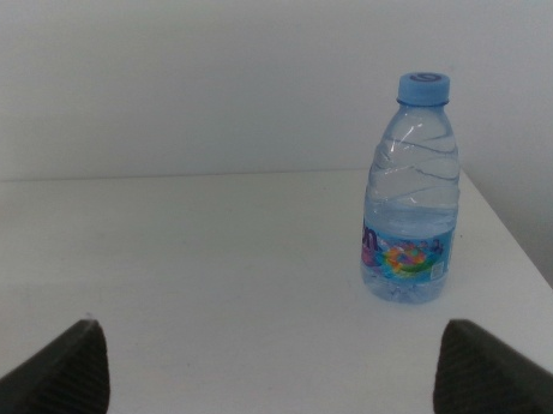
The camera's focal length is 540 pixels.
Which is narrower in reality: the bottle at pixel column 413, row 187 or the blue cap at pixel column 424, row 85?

The blue cap

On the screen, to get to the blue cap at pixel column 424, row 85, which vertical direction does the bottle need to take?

Up

